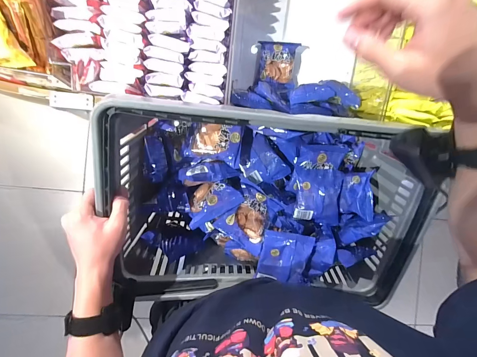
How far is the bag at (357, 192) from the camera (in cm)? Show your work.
Edges: (368, 171), (368, 221)
Actual span ≈ 8.9 cm
Span in the image = 221 - 171 = 50 px
Focal length ≈ 260 px
Depth = focal length * actual span / span in the image = 260 * 8.9 / 50 = 46.3 cm
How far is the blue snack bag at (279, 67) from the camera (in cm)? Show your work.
Edges: (279, 42), (279, 86)
Actual span ≈ 9.9 cm
Span in the image = 86 - 42 = 44 px
Depth = focal length * actual span / span in the image = 260 * 9.9 / 44 = 58.5 cm
